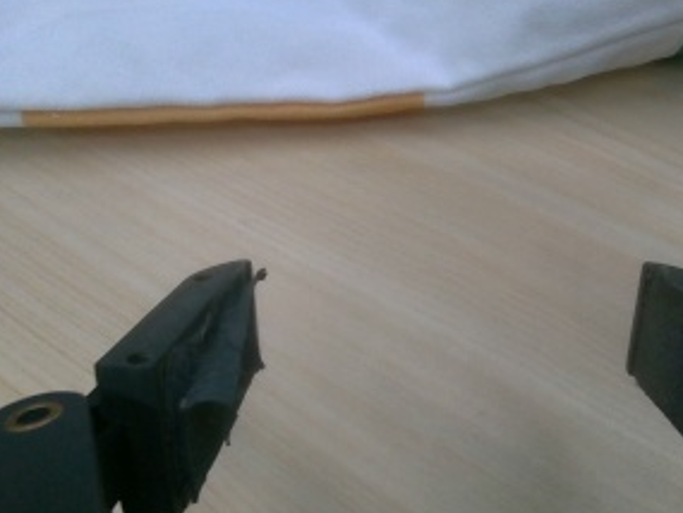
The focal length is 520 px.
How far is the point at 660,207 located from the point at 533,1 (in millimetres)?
84

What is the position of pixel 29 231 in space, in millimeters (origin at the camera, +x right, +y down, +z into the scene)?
(-94, -8, 169)

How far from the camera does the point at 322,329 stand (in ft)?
0.470

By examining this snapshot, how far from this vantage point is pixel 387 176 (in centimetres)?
16.9

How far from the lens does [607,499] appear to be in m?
0.115

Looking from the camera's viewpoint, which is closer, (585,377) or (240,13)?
(585,377)

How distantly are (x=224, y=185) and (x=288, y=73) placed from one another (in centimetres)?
4.5

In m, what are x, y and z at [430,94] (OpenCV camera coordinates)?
(0.031, -0.055, 0.176)

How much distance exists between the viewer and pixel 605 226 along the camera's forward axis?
152mm

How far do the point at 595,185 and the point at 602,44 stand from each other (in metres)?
0.055

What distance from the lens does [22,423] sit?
0.065 m

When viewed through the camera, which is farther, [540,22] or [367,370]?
[540,22]

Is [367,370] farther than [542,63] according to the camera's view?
No

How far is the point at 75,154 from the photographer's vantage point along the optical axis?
18.4 centimetres

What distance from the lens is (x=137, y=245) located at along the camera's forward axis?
163 mm

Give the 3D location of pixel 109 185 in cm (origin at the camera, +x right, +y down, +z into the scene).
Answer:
(-7.4, -2.3, 17.6)

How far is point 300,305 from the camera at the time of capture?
0.484ft

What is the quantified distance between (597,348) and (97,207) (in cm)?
15.5

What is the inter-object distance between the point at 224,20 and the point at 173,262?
96 millimetres

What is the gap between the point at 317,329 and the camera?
143 millimetres

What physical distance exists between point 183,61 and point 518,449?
0.162m
